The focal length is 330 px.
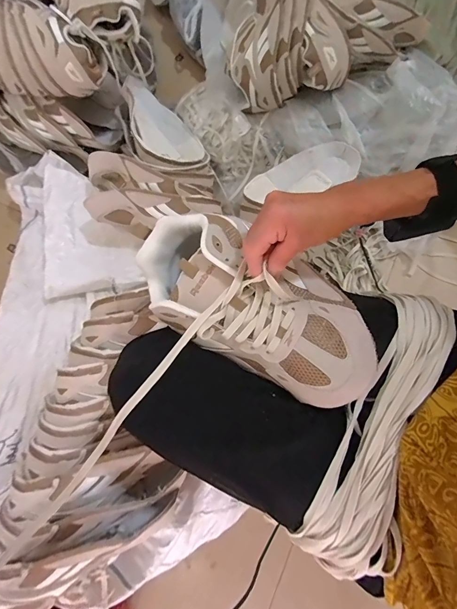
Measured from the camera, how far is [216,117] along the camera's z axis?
69.8 centimetres

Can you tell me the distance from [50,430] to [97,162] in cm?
46.4

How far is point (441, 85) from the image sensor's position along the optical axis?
54.9cm

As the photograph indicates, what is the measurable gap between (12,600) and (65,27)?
2.775ft

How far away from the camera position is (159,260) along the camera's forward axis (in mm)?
387

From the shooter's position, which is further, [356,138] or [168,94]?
[168,94]

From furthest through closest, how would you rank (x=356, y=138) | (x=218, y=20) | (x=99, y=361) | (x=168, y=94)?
(x=168, y=94) → (x=218, y=20) → (x=356, y=138) → (x=99, y=361)

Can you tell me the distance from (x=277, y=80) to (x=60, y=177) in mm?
489

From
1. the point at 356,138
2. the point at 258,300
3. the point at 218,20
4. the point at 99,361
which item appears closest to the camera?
the point at 258,300

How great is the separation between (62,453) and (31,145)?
2.047 feet

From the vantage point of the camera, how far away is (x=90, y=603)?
0.564m

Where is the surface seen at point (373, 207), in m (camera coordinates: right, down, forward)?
(0.130, -0.088, 0.266)

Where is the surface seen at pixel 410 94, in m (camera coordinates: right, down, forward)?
(0.357, -0.414, 0.544)

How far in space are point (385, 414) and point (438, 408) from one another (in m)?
0.050

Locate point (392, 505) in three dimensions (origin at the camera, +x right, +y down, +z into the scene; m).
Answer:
(0.160, 0.189, 0.325)

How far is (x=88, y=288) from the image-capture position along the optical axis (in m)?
0.703

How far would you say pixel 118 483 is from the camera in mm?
540

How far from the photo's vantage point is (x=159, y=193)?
59.8 cm

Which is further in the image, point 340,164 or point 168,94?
point 168,94

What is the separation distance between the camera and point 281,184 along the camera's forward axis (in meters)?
0.708

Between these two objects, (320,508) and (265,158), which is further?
(265,158)

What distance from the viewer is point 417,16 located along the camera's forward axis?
0.527m

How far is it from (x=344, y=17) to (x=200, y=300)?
624mm
